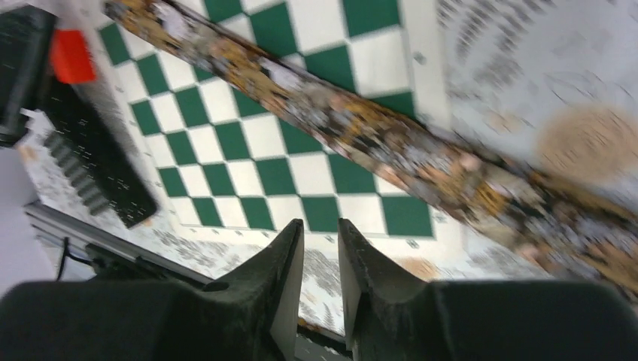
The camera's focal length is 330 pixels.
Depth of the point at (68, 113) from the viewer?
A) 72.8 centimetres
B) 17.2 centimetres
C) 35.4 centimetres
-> C) 35.4 centimetres
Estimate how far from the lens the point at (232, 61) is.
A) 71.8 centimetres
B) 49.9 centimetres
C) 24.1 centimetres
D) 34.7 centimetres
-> C) 24.1 centimetres
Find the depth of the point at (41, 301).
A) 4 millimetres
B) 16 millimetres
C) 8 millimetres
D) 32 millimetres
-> D) 32 millimetres
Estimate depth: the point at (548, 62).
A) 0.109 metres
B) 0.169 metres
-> B) 0.169 metres
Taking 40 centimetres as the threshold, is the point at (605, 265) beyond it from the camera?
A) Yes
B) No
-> B) No
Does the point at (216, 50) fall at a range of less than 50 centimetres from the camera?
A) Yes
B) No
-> A) Yes
